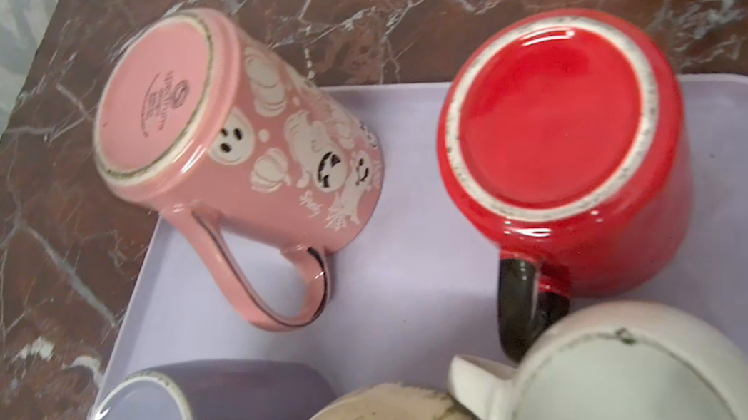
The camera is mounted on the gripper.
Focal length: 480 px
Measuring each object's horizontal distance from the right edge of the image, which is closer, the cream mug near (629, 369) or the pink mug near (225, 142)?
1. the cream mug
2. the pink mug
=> 1.
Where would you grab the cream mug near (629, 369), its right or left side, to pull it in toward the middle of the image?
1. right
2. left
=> 2.
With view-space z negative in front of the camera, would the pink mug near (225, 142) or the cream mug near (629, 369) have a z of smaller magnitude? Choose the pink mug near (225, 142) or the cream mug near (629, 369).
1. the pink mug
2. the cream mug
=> 2.
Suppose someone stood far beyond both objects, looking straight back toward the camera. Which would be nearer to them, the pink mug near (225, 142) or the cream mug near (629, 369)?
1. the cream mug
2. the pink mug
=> 2.
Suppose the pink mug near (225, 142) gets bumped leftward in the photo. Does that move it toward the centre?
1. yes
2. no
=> 2.
